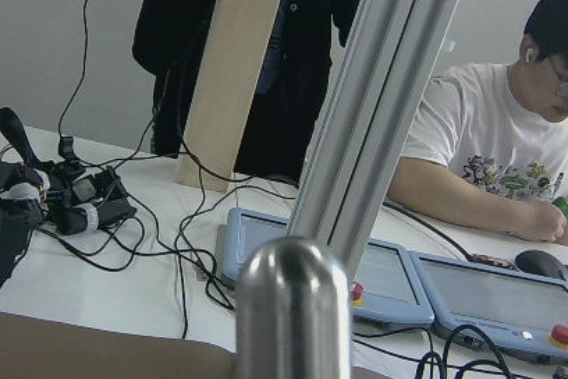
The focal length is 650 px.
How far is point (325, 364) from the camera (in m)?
0.10
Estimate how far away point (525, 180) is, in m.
1.35
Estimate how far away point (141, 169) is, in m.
1.17
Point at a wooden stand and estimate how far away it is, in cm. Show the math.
Position in the image: (248, 2)
Edge pixels: (202, 61), (257, 76)
Apparent span = sqrt((257 - 202)**2 + (76 - 61)**2) = 57 px
Real span ~ 9.7 cm
Distance = focal length * real span / apparent span = 650 * 9.7 / 57 = 110.6 cm
